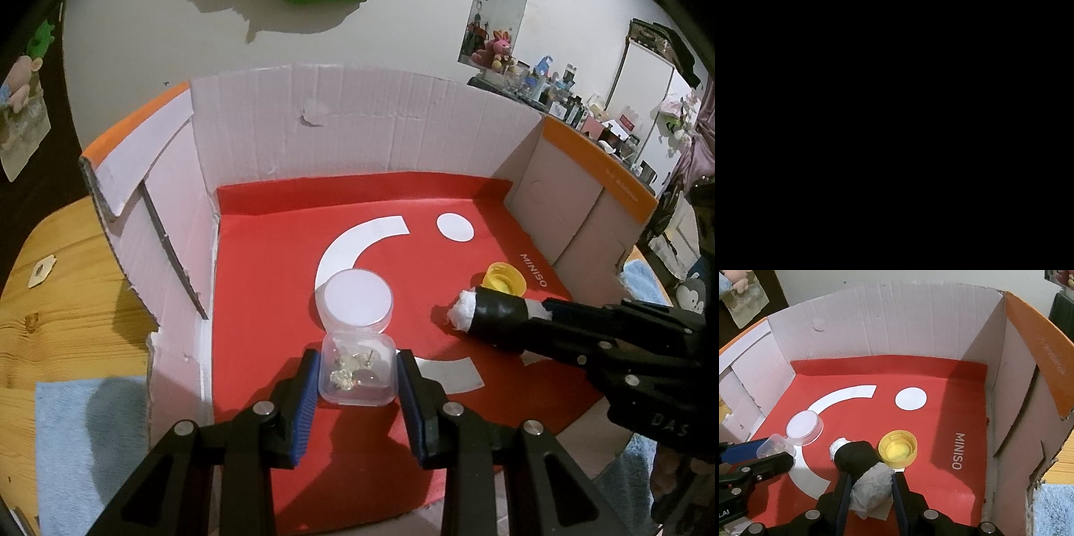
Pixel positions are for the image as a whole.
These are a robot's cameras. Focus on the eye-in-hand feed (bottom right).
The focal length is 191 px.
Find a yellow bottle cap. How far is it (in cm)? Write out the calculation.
Location: (898, 447)
Opposite edges: (878, 450), (917, 450)
Apparent size = 917 - 878 = 39 px
Physical size ≈ 3.1 cm
Distance = focal length · physical size / apparent size = 191 · 3.1 / 39 = 15.2 cm
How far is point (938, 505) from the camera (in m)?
0.119
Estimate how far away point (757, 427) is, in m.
0.224
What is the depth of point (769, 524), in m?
0.134
